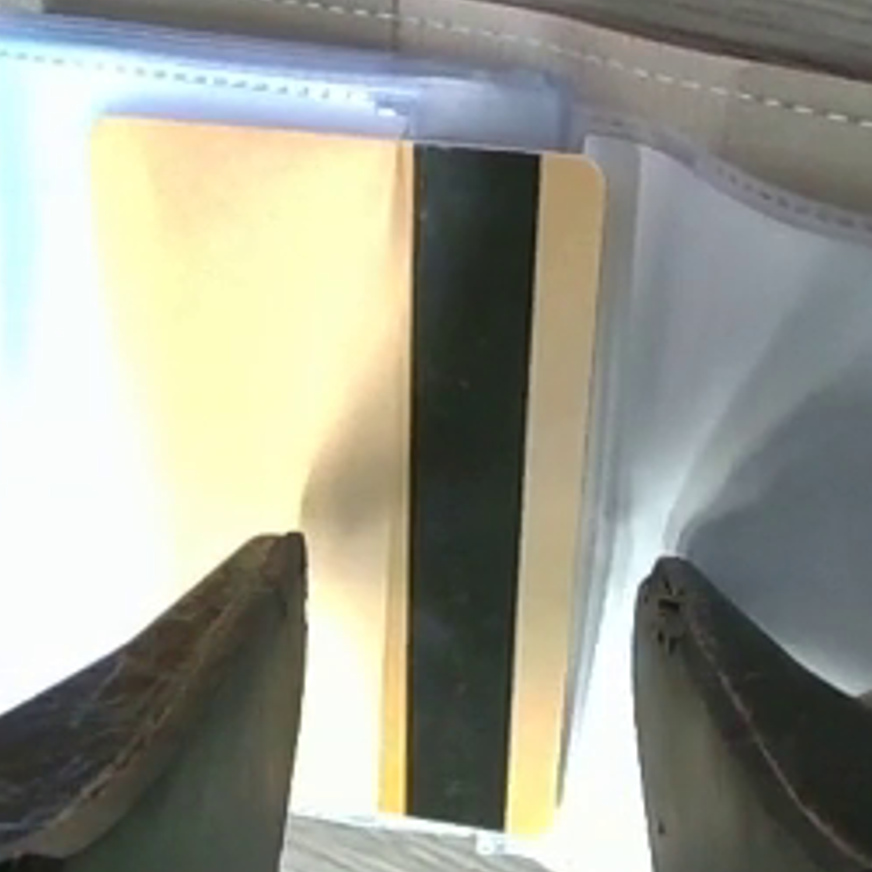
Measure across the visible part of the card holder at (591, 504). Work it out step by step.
Physical span ≈ 9.0 cm
Edge pixels: (529, 835), (677, 50)
Span in the image = √((677 − 529)² + (835 − 50)²) = 799 px
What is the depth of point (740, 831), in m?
0.087
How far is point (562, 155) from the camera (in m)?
0.133
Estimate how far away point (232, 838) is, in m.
0.109
